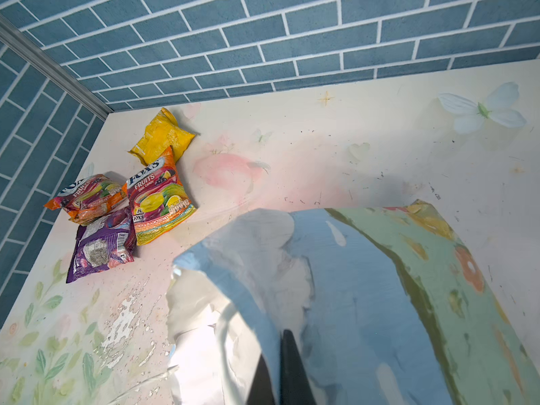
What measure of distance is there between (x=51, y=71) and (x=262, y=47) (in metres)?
0.557

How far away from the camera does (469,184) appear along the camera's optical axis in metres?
0.320

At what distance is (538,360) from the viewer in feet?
0.751

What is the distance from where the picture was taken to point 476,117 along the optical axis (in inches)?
13.96

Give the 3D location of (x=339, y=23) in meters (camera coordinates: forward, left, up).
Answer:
(0.396, -0.119, 0.284)

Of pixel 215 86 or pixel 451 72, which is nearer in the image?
pixel 451 72

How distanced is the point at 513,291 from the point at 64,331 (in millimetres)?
726

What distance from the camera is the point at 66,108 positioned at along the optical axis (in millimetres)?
649

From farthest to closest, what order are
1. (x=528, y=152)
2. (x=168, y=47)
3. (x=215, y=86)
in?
(x=215, y=86) → (x=168, y=47) → (x=528, y=152)

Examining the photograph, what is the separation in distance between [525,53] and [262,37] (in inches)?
17.63

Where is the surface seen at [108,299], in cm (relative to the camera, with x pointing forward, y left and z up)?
(44.1, 31.0, -17.6)

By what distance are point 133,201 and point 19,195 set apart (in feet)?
1.167

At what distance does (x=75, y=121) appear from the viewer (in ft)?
2.192

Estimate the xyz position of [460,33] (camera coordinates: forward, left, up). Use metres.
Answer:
(0.373, -0.312, 0.258)

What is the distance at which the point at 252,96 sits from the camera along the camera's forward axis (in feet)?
1.742

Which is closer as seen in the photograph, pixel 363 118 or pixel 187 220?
pixel 363 118

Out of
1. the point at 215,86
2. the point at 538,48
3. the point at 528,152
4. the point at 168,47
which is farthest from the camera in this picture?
the point at 215,86

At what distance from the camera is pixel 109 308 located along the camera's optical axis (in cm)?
43.3

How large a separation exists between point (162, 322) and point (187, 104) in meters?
0.473

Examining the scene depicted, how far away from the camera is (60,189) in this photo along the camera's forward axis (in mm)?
640

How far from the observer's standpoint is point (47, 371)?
422mm

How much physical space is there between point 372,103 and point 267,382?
0.466 m

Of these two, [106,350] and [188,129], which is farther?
[188,129]
